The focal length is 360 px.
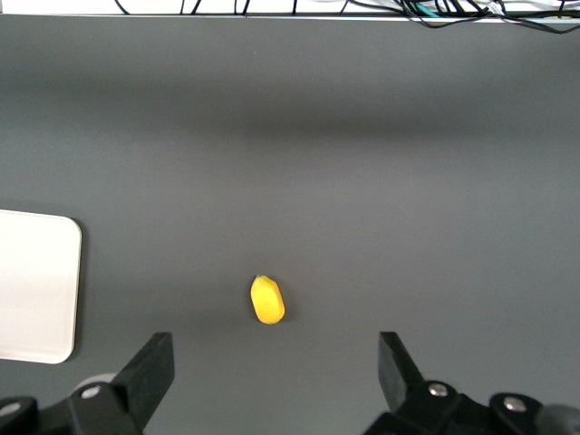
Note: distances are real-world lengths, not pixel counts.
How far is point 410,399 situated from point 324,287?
514mm

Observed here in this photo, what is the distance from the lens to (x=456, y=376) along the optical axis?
63.3 cm

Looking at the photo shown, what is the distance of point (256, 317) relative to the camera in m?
0.610

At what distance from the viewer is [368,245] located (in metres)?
0.604

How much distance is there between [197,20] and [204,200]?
299 mm

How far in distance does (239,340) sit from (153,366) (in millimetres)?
517

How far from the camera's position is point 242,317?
60.9 cm

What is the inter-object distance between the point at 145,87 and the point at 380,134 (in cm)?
39.7

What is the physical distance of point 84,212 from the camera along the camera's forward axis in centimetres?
60.3

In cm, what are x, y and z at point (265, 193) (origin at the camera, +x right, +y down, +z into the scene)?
(-5.1, -3.6, 60.1)

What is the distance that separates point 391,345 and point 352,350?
524 millimetres

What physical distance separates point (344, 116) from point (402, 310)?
1.119ft

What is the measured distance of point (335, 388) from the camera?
617 millimetres

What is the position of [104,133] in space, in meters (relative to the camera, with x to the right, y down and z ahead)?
(-0.316, -0.135, 0.599)

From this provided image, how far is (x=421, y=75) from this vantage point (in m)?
0.599

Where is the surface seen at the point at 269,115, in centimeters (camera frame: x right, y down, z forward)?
(-4.3, -16.6, 59.9)

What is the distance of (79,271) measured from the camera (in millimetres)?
606

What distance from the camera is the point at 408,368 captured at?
0.115 m
